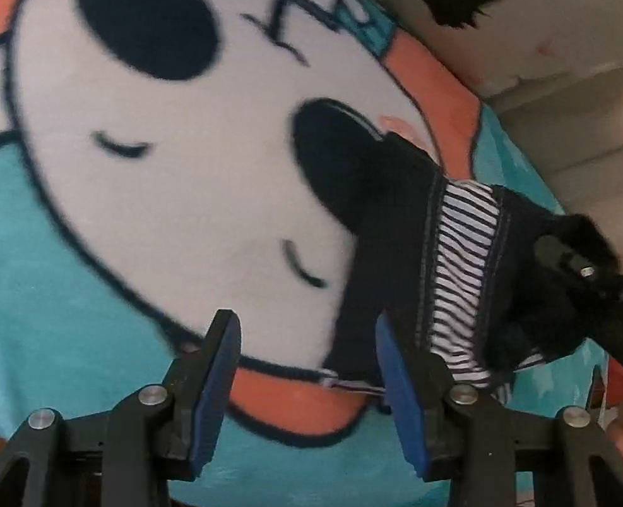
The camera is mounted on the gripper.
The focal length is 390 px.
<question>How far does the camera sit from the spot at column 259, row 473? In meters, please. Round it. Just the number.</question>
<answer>0.17</answer>
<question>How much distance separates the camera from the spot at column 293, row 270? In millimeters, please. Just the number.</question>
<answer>203</answer>
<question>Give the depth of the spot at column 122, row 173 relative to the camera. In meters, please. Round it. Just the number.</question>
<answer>0.16</answer>
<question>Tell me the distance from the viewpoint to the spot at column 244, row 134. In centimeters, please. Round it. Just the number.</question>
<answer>20</answer>
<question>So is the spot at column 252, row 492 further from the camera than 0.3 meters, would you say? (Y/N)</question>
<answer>N</answer>
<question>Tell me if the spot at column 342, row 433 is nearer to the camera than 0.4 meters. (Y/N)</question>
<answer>Y</answer>
